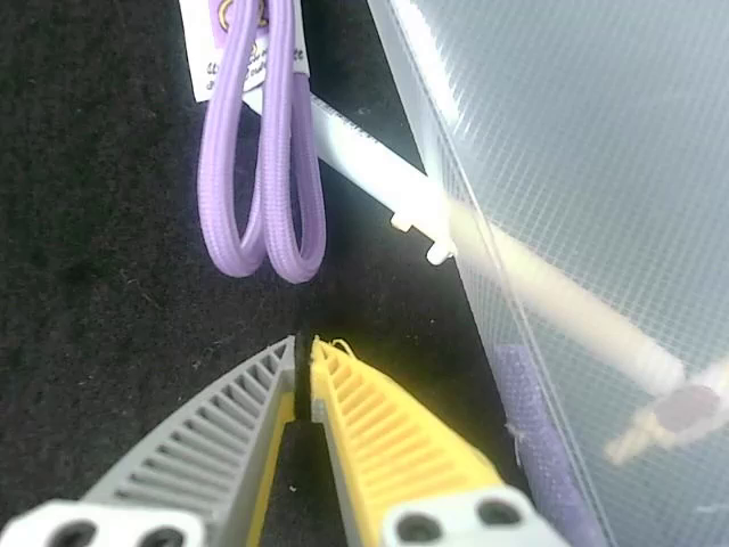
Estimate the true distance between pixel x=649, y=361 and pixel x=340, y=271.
Close to 3.3 inches.

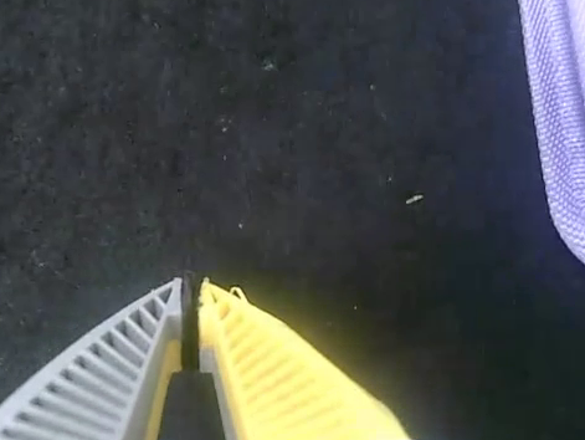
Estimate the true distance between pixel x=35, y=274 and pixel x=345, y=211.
Close to 3.3 inches.

